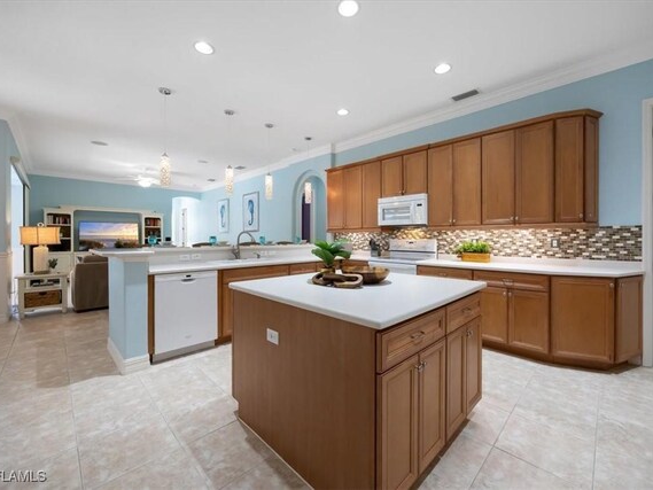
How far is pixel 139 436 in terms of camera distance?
1797 millimetres

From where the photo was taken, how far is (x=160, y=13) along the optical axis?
225cm

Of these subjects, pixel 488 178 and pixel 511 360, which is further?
pixel 488 178

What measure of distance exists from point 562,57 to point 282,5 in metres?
2.65

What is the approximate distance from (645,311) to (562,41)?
98.9 inches

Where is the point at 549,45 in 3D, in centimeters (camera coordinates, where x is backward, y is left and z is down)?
(-258, -199, -178)

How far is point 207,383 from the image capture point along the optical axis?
2.45 metres

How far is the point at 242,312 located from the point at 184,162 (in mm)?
6241

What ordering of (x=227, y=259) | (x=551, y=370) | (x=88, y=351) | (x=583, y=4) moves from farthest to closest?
(x=227, y=259) → (x=88, y=351) → (x=551, y=370) → (x=583, y=4)

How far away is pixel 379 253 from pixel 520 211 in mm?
2045

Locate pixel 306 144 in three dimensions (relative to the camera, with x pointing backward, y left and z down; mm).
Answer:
(-5617, 357, -1913)

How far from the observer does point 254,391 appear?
70.2 inches

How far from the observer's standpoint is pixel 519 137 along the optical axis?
9.95 ft

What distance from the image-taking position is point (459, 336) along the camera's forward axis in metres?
1.65

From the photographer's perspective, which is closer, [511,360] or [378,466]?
[378,466]

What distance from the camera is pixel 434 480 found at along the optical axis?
4.67 feet

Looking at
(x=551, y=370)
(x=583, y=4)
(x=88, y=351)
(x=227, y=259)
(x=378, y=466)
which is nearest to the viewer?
(x=378, y=466)

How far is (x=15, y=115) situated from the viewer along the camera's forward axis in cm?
418

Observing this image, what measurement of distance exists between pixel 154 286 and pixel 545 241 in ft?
13.1

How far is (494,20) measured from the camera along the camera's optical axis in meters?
2.27

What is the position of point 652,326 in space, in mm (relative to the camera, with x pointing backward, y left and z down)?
(-2572, -2923, 729)

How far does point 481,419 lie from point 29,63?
16.2 feet

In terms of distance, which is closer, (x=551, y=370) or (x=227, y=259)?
(x=551, y=370)
